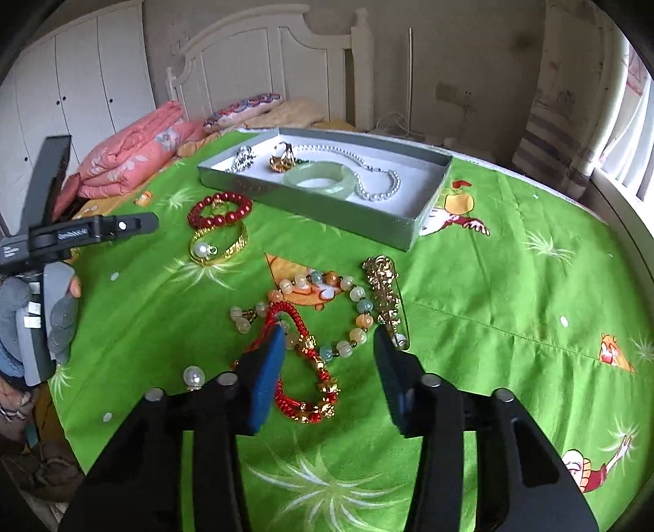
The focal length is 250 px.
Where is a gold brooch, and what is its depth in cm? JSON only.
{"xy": [384, 294], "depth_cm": 16.3}
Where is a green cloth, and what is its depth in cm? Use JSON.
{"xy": [490, 327], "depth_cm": 13.9}
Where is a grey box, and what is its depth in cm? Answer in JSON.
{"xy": [398, 231], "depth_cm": 18.5}
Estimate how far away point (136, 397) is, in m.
0.12
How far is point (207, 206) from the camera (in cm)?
26.7
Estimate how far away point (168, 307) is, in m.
0.17
